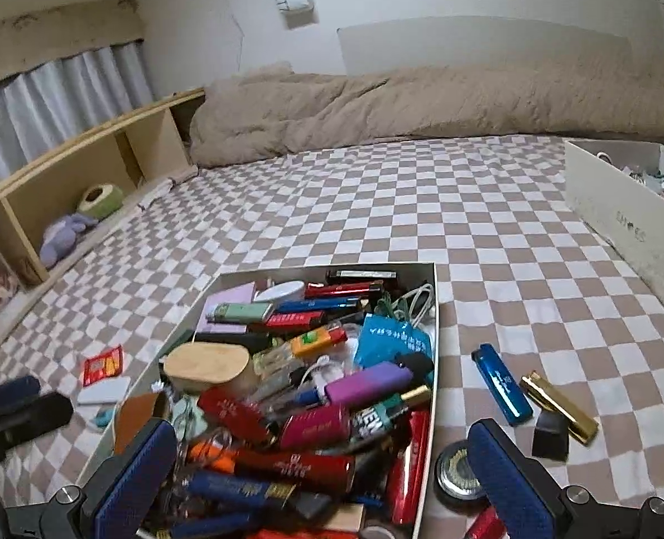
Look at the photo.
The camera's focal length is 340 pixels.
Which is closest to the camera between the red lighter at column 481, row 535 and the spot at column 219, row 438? red lighter at column 481, row 535
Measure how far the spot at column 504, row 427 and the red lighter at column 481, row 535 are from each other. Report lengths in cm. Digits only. 8.4
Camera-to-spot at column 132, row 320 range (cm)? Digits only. 41.3
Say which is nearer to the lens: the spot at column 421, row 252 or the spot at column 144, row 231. spot at column 421, row 252
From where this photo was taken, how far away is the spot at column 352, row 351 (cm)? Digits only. 24.2
